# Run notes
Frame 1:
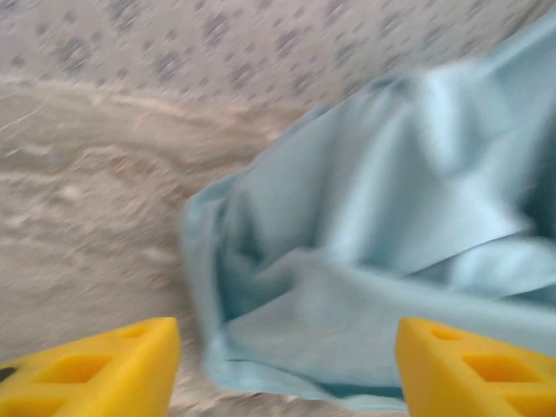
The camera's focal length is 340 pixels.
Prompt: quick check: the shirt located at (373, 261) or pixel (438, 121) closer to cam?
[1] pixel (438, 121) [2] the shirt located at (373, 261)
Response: 1

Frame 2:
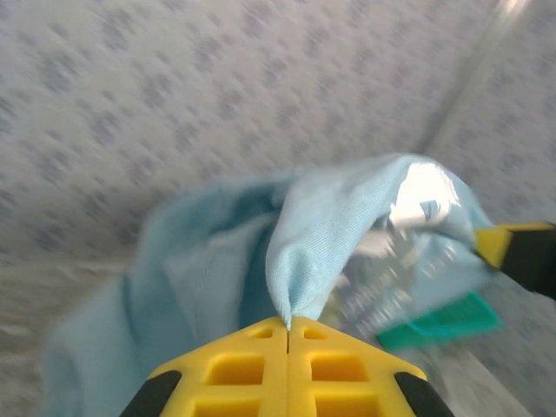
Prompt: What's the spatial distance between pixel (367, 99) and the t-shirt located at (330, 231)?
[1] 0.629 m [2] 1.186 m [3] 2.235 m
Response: 1

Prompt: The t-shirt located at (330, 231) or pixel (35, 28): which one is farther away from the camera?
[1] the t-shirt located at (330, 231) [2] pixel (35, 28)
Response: 2

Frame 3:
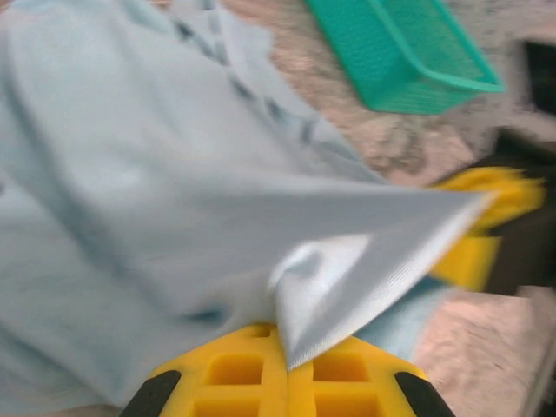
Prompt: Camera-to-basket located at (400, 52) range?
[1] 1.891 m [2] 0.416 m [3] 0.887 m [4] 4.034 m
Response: 2

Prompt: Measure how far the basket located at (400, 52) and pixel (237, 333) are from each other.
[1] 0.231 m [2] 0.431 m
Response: 2

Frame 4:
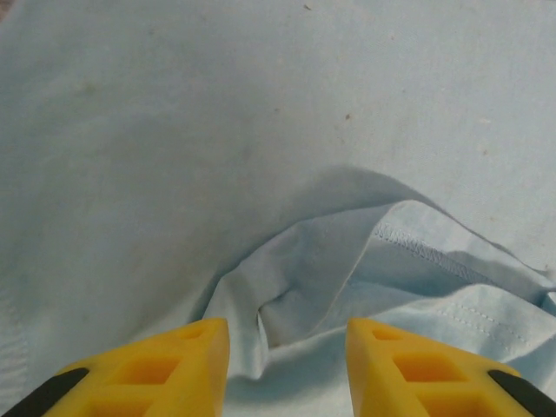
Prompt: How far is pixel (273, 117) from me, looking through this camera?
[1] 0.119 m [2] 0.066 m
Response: 1

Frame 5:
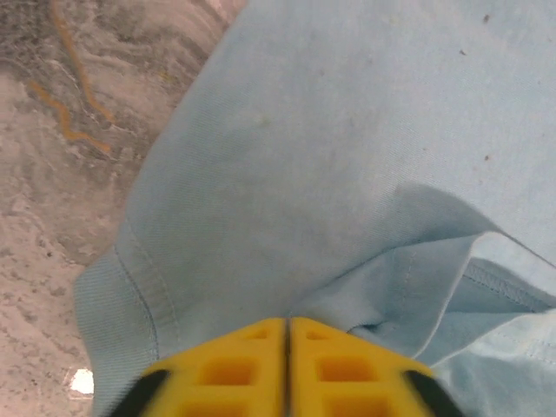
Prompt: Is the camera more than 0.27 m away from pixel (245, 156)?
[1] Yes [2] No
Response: 2

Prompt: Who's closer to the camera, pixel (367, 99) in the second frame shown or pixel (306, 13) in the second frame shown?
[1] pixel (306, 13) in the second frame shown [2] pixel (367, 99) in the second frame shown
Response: 1

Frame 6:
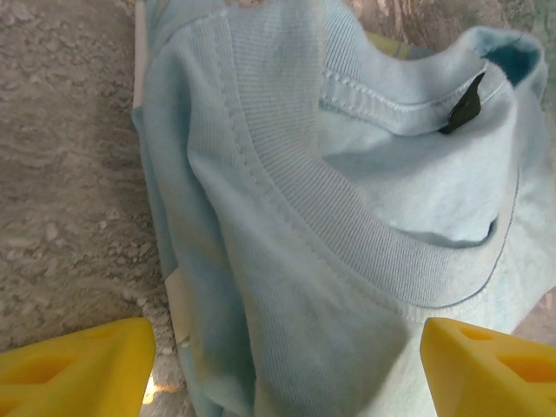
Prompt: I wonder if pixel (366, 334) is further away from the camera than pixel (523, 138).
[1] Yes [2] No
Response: 2

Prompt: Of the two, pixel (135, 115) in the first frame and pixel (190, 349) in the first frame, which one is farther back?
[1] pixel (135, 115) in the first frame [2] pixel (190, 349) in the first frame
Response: 1

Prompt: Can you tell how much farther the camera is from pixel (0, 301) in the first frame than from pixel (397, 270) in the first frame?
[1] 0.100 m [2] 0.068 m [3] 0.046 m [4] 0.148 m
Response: 1

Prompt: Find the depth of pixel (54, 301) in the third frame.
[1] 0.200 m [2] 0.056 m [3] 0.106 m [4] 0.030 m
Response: 1

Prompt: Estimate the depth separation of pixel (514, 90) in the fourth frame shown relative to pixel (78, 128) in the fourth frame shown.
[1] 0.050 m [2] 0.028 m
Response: 1

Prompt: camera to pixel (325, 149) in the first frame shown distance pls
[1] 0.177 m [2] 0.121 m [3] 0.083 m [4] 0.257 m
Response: 1

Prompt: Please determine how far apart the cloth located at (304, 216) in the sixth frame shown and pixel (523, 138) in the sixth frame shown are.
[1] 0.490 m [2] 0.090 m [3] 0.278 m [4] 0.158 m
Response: 4

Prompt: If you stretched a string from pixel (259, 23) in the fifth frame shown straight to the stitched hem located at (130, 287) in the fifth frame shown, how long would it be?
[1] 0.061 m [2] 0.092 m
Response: 2

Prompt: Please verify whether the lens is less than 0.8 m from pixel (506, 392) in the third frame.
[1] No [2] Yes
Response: 2

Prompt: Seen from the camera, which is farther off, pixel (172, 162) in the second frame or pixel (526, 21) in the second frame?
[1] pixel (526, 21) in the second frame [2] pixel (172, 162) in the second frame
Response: 1

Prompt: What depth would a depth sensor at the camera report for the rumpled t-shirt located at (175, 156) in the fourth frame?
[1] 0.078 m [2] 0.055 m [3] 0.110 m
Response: 3

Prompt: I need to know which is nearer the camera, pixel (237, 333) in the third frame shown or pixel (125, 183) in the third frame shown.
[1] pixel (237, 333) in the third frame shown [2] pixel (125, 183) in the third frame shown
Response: 1

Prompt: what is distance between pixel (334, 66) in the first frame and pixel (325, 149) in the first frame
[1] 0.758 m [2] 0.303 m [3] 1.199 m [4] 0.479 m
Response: 4

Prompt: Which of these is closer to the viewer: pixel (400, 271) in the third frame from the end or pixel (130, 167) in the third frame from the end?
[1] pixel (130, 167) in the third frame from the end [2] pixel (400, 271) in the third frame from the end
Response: 1

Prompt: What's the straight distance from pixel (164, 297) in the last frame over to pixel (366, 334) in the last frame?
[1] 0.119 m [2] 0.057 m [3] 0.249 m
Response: 2

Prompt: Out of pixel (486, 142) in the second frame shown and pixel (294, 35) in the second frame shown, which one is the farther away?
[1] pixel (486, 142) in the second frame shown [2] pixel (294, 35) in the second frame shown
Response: 1

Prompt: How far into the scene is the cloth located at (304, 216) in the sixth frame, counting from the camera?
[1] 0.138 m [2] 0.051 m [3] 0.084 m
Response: 3

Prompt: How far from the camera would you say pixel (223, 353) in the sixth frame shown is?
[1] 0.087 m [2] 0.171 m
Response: 1

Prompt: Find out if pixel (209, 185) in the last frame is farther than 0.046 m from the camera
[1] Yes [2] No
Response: 1

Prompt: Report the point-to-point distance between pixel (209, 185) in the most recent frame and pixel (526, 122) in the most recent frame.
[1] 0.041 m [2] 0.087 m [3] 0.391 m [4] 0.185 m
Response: 4

